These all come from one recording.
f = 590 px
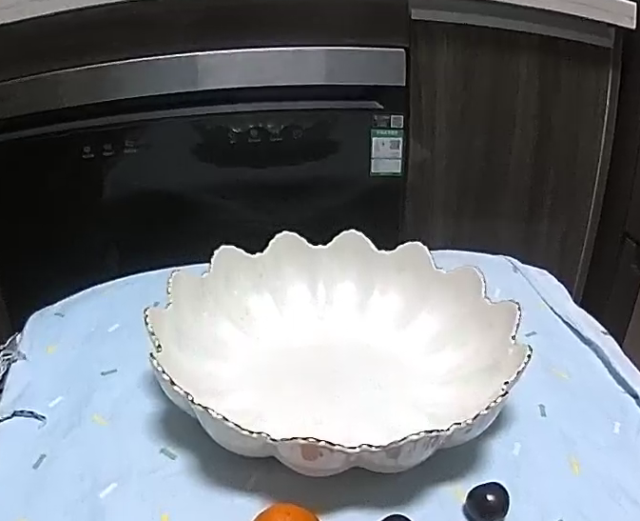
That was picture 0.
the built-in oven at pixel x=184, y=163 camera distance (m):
0.742
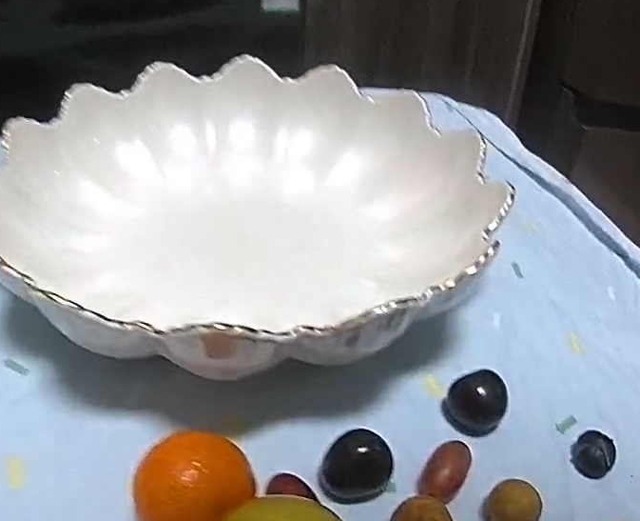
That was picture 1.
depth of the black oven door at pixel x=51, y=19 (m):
0.547
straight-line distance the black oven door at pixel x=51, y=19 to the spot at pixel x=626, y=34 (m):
0.687
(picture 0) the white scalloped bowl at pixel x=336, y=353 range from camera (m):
0.482
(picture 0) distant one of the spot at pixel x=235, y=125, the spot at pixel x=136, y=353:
spot at pixel x=235, y=125
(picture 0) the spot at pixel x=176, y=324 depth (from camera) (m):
0.440
